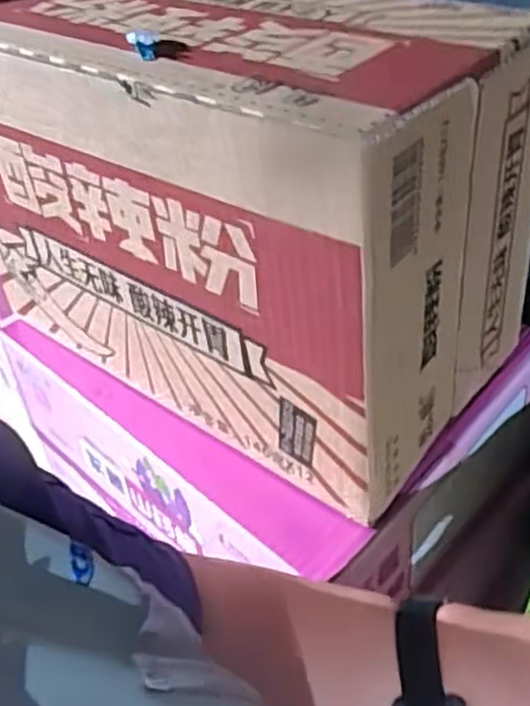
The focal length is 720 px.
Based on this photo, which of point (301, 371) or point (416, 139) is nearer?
point (416, 139)

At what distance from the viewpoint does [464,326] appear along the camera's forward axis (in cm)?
47.9

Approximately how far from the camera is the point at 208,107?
34.5cm

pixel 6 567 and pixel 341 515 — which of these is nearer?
pixel 6 567

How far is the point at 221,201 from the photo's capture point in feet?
1.24

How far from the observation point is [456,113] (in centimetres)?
35.3

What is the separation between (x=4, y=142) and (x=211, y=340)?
21.3cm

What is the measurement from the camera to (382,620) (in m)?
0.39

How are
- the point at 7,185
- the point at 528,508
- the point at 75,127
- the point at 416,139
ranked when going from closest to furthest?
the point at 416,139 → the point at 75,127 → the point at 7,185 → the point at 528,508

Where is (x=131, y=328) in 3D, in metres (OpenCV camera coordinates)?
(-0.100, -0.019, 0.546)

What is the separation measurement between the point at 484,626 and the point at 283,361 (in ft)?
0.56

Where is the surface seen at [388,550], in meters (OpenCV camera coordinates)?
(0.085, 0.132, 0.504)

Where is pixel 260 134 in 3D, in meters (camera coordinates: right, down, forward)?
(-0.002, -0.103, 0.330)

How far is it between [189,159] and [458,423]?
0.29 metres

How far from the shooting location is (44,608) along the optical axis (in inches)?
9.52

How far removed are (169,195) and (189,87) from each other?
0.225 ft

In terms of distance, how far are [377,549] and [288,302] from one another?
19.5cm

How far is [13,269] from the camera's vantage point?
64.1 cm

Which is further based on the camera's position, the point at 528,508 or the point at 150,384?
the point at 528,508

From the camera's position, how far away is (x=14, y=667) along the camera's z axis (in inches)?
8.68

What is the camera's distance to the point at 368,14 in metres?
0.45

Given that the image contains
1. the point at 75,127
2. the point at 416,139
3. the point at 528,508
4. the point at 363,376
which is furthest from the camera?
the point at 528,508

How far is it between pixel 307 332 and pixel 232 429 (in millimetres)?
150
